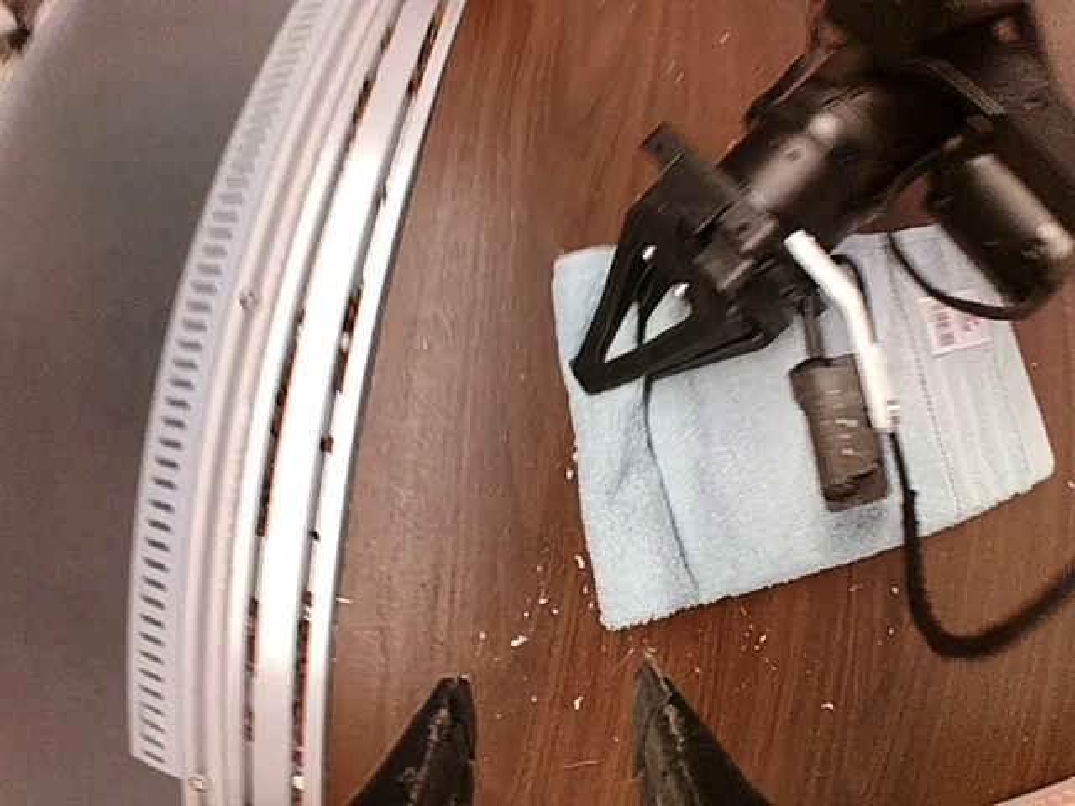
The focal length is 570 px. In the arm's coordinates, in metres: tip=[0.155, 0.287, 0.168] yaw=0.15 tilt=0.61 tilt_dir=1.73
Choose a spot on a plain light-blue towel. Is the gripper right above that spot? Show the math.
Plain light-blue towel: at (702, 507)
Spot straight below the gripper: (556, 590)
Gap right in the image: about 0.065 m
Gap up in the image: about 0.036 m
Image right, in the arm's axes = (cos(yaw), sin(yaw)) = (cos(0.15), sin(0.15)) = (0.989, 0.149)
Image up, in the arm's axes = (-sin(yaw), cos(yaw)) = (-0.149, 0.989)
Move = gap right * image right + gap up * image up = 0.065 * (0.989, 0.149) + 0.036 * (-0.149, 0.989) = (0.059, 0.045) m
Goal = tip + move = (0.155, 0.287) + (0.059, 0.045) = (0.214, 0.332) m
Distance to move = sqrt(0.059^2 + 0.045^2) = 0.074 m
Lined up (within 0.02 m)? 0.074 >= 0.02, so no
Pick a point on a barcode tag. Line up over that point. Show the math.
Barcode tag: at (953, 331)
Spot straight below the gripper: (556, 590)
Gap right in the image: about 0.222 m
Gap up in the image: about 0.120 m
Image right, in the arm's axes = (cos(yaw), sin(yaw)) = (cos(0.15), sin(0.15)) = (0.989, 0.149)
Image up, in the arm's axes = (-sin(yaw), cos(yaw)) = (-0.149, 0.989)
Move = gap right * image right + gap up * image up = 0.222 * (0.989, 0.149) + 0.120 * (-0.149, 0.989) = (0.202, 0.152) m
Goal = tip + move = (0.155, 0.287) + (0.202, 0.152) = (0.357, 0.439) m
Distance to move = sqrt(0.202^2 + 0.152^2) = 0.253 m
Lined up already (within 0.02 m)? 0.253 >= 0.02, so no
